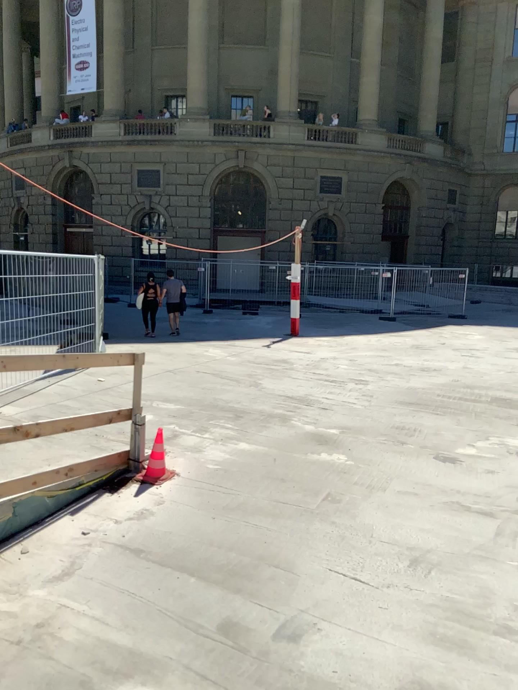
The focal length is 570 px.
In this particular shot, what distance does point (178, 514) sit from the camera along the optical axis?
183 inches

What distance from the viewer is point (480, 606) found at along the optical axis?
356 cm

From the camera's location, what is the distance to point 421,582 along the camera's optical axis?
12.4 feet

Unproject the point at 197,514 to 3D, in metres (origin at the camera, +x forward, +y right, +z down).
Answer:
(4.64, -0.51, 1.39)

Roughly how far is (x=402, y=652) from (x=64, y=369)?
310cm

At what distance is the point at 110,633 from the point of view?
328cm

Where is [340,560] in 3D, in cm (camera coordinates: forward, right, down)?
(403, 56, 153)

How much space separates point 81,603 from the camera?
11.7ft

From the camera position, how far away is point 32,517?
448 centimetres

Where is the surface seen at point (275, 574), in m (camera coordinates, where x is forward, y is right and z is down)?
(3.86, 0.10, 1.56)

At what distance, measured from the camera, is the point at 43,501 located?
4566 millimetres

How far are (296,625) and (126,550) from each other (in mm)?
1461

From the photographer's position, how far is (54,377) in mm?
4449

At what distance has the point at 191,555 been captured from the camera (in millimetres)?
4066
